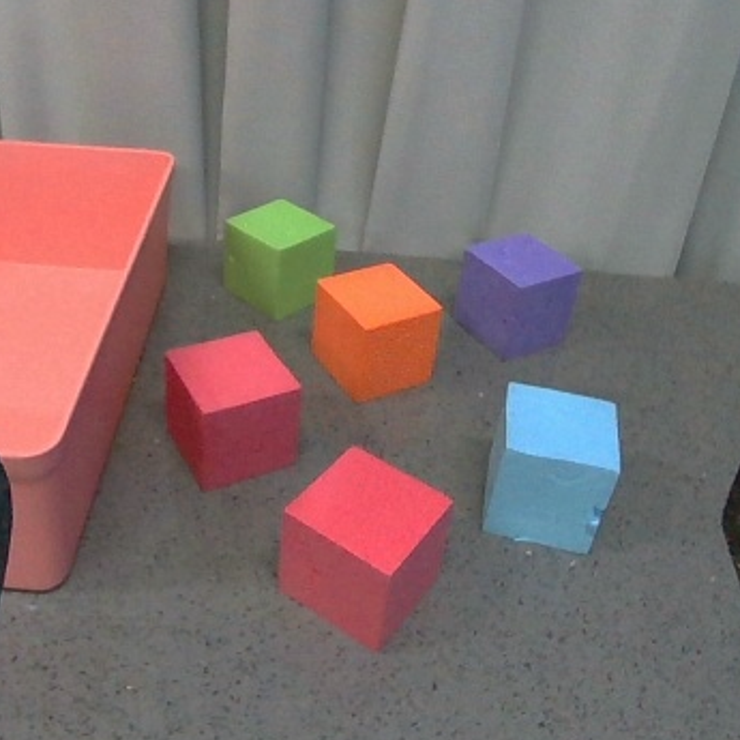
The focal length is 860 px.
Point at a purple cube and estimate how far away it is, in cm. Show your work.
Location: (520, 288)
Edges: (459, 286), (573, 306)
Span in the image = √((573 - 459)² + (306 - 286)²) = 116 px
True span ≈ 8.2 cm
Distance = focal length · true span / span in the image = 860 · 8.2 / 116 = 60.8 cm
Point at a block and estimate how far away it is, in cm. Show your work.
Location: (365, 533)
Edges: (315, 613), (406, 475)
Span in the image = √((406 - 315)² + (613 - 475)²) = 165 px
True span ≈ 8.0 cm
Distance = focal length · true span / span in the image = 860 · 8.0 / 165 = 41.7 cm
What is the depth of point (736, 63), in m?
0.630
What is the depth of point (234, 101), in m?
0.656
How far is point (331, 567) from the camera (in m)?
0.396
